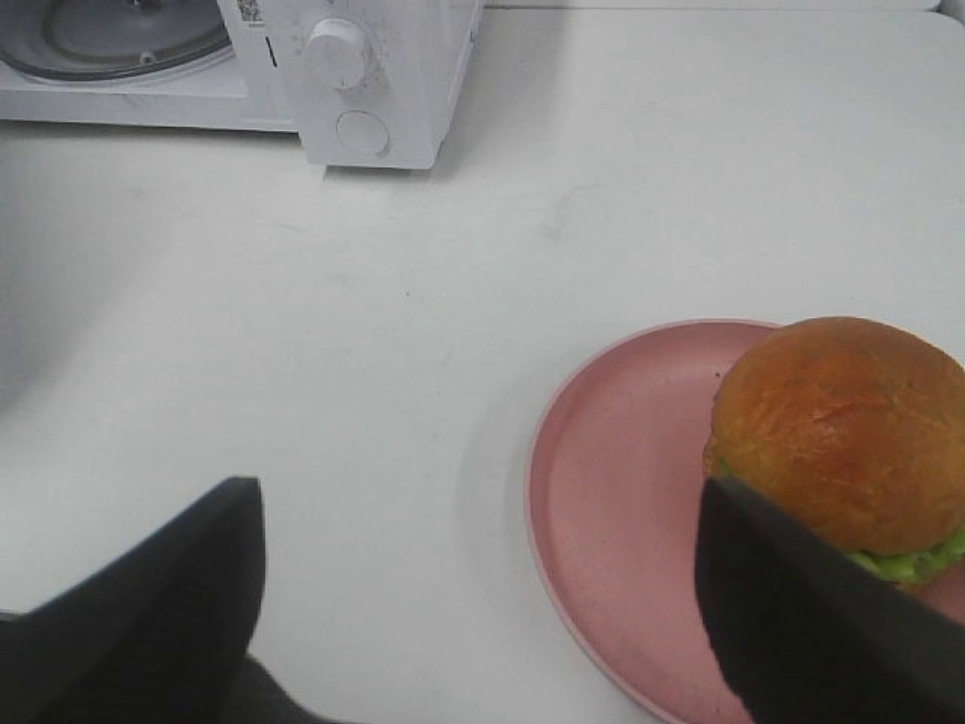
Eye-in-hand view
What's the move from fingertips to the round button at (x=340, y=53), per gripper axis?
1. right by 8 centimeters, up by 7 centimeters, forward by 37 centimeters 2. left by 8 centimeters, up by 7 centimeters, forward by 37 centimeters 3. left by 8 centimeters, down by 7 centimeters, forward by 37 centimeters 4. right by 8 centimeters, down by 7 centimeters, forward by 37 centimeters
2.
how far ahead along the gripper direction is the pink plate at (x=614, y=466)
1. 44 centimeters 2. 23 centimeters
2.
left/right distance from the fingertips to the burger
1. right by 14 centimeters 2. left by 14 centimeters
1.
